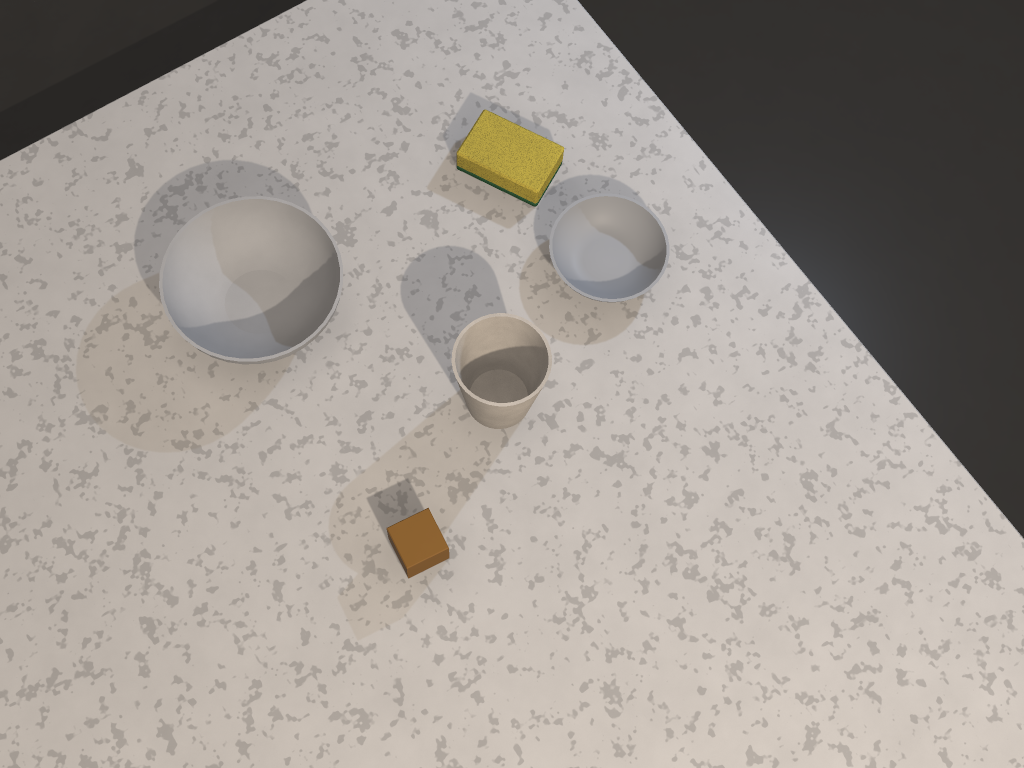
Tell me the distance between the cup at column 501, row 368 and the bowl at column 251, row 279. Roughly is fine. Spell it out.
twenty-five centimetres

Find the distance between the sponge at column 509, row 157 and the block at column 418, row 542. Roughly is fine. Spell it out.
thirty-nine centimetres

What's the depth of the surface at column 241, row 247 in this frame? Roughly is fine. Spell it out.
one hundred twenty-three centimetres

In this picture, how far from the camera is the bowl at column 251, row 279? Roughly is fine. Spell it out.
one hundred twenty-three centimetres

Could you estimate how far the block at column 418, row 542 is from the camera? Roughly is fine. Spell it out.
one hundred eleven centimetres

